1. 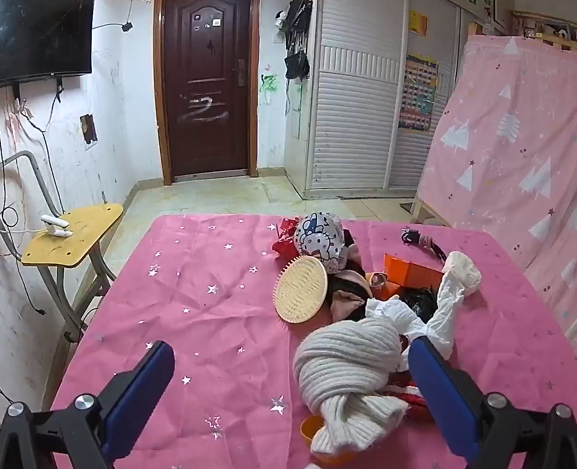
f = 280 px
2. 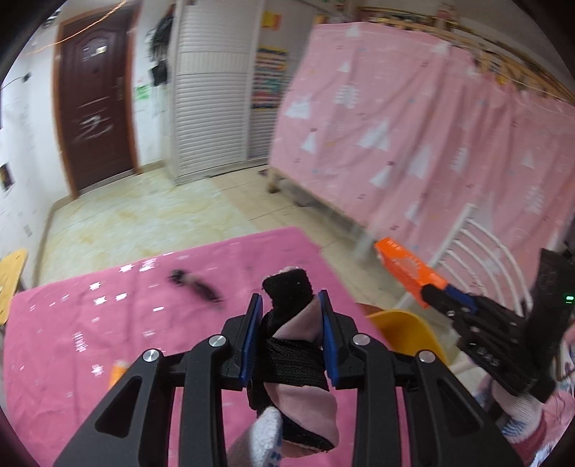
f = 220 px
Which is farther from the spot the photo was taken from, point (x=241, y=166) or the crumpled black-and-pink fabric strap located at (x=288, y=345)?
point (x=241, y=166)
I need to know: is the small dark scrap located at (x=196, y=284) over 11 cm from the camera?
yes
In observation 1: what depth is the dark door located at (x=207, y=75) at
~214.0 cm
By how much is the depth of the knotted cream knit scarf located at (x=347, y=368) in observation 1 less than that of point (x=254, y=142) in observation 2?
196.0 cm
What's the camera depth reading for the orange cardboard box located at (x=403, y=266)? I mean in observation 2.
~20.2 cm
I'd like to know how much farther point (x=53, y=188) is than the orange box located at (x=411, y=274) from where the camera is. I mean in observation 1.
~72.1 cm
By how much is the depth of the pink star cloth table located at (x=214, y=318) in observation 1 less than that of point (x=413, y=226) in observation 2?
80.8 cm
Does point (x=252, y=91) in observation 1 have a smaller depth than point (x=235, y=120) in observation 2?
no
